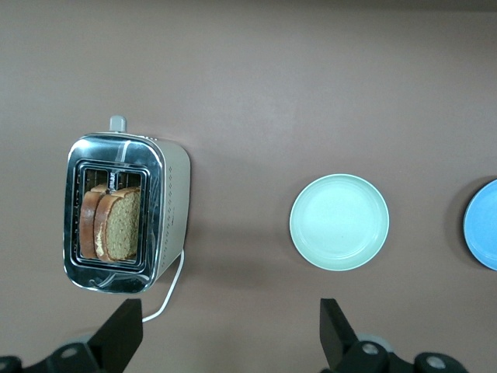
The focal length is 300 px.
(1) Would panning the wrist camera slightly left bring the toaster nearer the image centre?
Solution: yes
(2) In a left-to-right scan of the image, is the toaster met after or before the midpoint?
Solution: before
